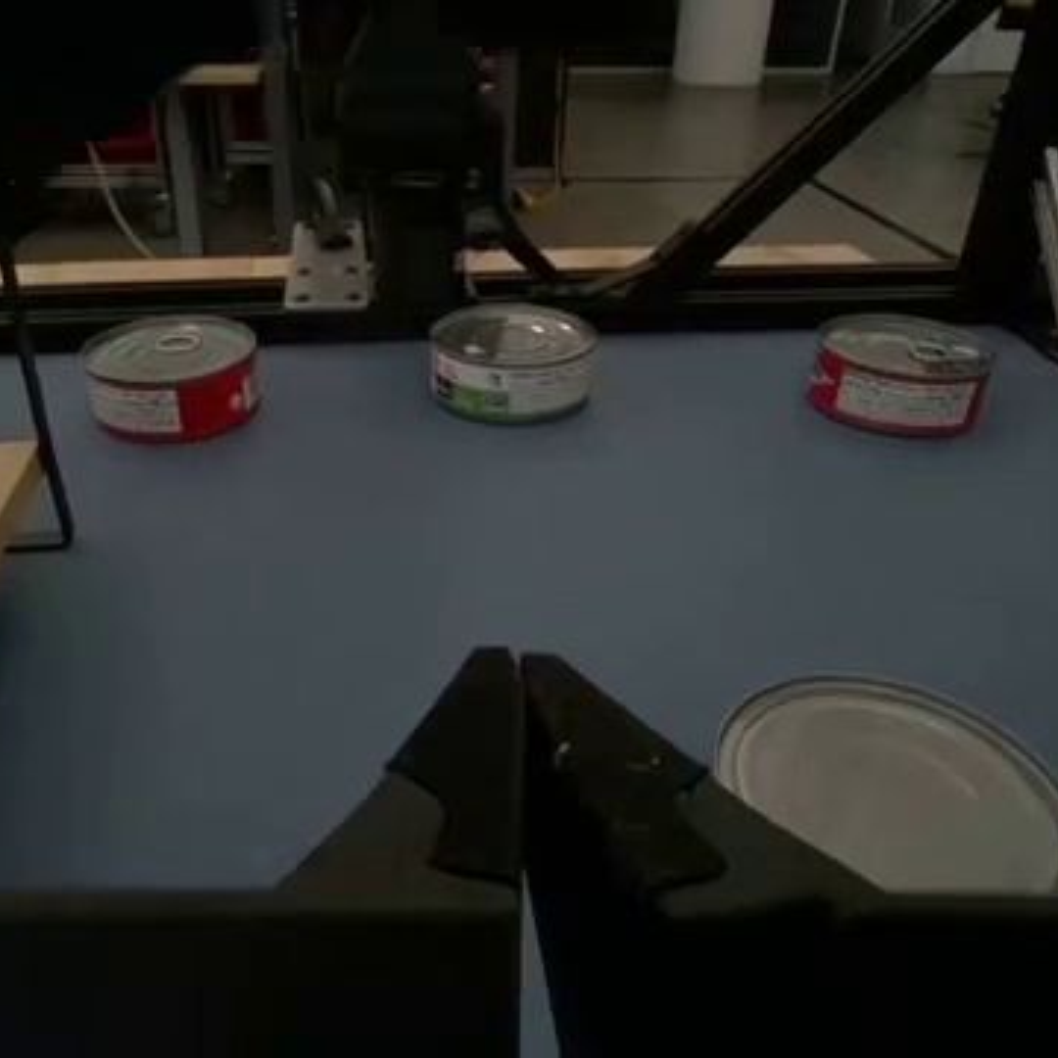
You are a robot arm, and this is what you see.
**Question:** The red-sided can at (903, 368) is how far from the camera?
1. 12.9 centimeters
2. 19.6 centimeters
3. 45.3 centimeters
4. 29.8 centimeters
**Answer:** 3

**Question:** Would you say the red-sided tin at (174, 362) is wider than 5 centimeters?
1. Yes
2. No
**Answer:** 1

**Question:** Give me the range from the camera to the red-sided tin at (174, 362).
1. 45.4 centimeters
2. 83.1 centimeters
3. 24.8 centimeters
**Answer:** 1

